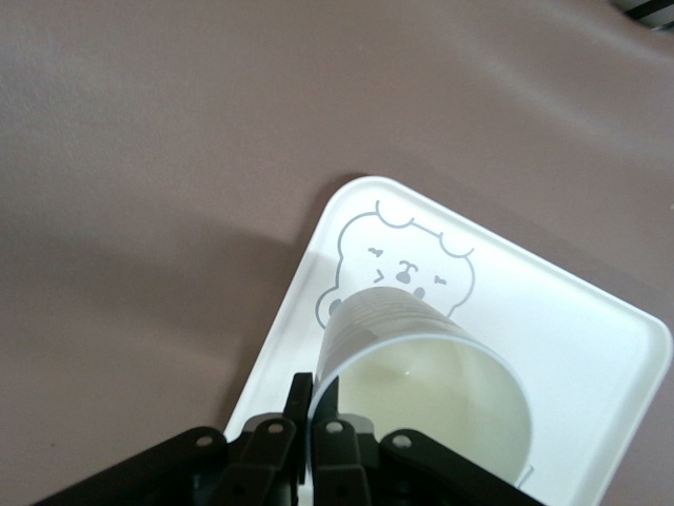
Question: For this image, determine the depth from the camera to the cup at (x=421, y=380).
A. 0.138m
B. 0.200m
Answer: B

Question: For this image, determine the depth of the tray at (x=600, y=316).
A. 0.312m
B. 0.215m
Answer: A

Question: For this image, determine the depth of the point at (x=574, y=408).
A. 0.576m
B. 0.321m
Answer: B

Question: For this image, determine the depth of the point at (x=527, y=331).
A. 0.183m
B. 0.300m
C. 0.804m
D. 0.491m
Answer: B

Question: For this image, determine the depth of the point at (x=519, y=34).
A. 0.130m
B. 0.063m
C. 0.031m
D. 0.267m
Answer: D

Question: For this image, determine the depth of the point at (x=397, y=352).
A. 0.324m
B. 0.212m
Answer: B

